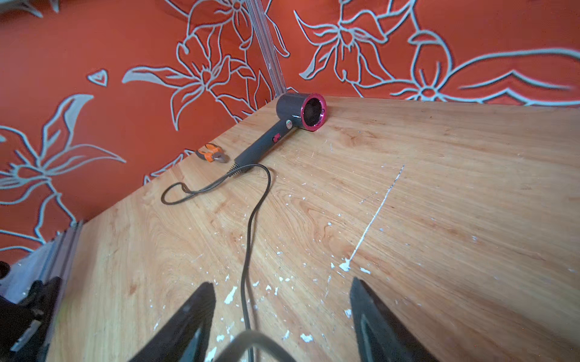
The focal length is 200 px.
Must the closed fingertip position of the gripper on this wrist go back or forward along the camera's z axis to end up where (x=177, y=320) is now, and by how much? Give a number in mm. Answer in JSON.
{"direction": "back", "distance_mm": 25}

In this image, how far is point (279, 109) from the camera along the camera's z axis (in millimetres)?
505

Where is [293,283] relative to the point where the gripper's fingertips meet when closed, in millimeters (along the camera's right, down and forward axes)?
(10, 62, 135)

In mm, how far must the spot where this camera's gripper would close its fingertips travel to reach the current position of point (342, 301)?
136

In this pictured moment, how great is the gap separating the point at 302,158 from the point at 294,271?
22.2cm

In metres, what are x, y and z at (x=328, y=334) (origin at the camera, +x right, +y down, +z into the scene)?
(0.041, 0.135, 0.185)

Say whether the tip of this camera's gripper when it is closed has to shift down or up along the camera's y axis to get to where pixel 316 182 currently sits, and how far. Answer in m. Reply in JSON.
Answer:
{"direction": "up", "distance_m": 0.042}

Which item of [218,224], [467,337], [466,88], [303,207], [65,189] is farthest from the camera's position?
[65,189]

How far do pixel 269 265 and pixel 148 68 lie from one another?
0.594m

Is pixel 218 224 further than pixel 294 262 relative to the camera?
Yes

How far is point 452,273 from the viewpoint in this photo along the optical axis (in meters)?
0.187

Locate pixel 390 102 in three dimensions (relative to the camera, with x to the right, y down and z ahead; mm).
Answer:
(237, -152, 449)

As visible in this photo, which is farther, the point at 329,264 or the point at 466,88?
the point at 466,88

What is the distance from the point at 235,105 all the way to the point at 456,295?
0.719 m

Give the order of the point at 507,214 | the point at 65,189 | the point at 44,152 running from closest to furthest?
the point at 507,214, the point at 44,152, the point at 65,189

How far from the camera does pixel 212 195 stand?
0.421m

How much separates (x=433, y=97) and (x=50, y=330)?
77.1 centimetres

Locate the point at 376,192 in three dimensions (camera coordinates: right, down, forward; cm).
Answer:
(13.0, 2.1, 28.5)

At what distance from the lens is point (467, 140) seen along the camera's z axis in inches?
11.72

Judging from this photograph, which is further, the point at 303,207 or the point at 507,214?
the point at 303,207

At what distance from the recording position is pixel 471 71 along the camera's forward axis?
361 mm

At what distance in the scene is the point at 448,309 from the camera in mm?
170

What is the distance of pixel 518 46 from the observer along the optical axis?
1.008 feet

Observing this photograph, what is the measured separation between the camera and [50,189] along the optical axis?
0.504 metres

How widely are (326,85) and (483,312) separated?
1.957ft

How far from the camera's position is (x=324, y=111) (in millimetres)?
473

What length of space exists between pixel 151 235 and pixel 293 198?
285mm
